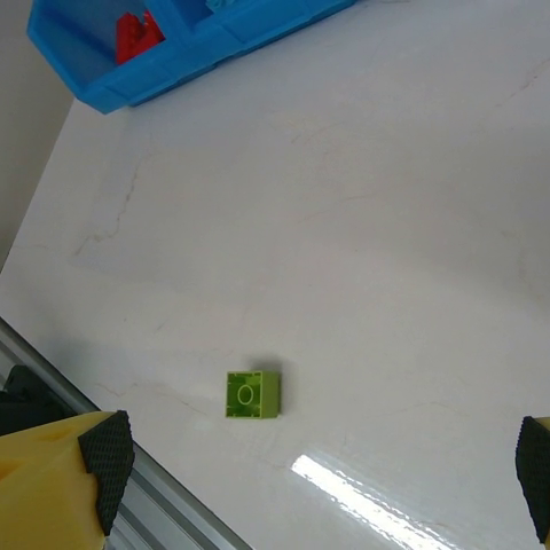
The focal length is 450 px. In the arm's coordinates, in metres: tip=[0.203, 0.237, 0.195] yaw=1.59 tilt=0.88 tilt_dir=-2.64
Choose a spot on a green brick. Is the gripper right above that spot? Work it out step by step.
Green brick: pixel (253, 392)
Where the gripper would land: (488, 418)
Error right in the picture ≈ -0.148 m
Error up in the picture ≈ 0.016 m
Picture right, in the arm's axes = (cos(yaw), sin(yaw)) = (cos(1.59), sin(1.59)) = (-0.019, 1.000)
Picture up, in the arm's axes = (-sin(yaw), cos(yaw)) = (-1.000, -0.019)
Move = error right × picture right + error up × picture up = -0.148 × (-0.019, 1.000) + 0.016 × (-1.000, -0.019) = (-0.013, -0.148) m
Goal = tip + move = (0.203, 0.237) + (-0.013, -0.148) = (0.190, 0.089) m
Length of the move = √((-0.013)² + (-0.148)²) = 0.149 m
Lined up (within 0.02 m)? 0.149 ≥ 0.02, so no
